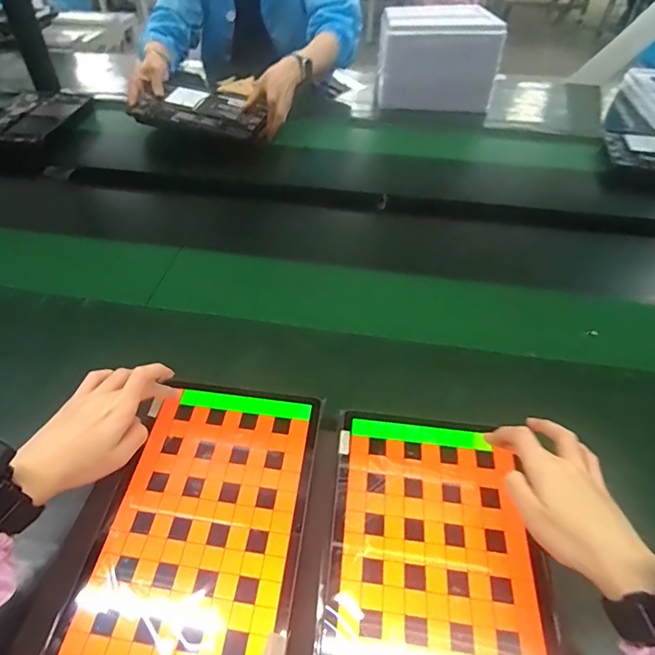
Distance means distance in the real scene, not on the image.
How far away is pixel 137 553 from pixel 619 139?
1.026 m

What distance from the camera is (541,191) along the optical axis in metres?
0.957

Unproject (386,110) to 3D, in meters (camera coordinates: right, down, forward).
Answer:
(0.128, -0.478, 1.058)

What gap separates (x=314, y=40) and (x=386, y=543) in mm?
1013

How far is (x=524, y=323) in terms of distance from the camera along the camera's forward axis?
0.599m

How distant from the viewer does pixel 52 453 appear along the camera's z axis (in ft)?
1.146

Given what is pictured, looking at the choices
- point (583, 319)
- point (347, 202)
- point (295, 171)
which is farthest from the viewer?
point (295, 171)

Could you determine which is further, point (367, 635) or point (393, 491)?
point (393, 491)

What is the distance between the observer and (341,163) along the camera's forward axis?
105.4 cm

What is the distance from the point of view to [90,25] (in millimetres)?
1493

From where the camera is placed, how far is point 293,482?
40.4 centimetres

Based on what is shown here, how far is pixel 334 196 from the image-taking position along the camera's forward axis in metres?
0.768

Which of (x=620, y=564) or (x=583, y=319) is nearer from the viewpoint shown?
(x=620, y=564)

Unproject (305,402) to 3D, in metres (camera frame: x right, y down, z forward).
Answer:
(-0.022, 0.075, 0.461)

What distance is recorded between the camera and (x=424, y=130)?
1.082m

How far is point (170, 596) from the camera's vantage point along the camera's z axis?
1.120ft

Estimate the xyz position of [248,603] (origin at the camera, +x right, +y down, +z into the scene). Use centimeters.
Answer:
(-6.0, 20.7, 34.1)

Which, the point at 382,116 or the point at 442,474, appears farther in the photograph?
the point at 382,116

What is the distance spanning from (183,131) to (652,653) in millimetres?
951

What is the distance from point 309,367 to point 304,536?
0.707 feet

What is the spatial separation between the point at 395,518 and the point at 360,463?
5.5 cm

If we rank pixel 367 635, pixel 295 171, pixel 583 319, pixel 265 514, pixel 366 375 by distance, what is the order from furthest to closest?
pixel 295 171
pixel 583 319
pixel 366 375
pixel 265 514
pixel 367 635

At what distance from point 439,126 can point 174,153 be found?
1.907ft
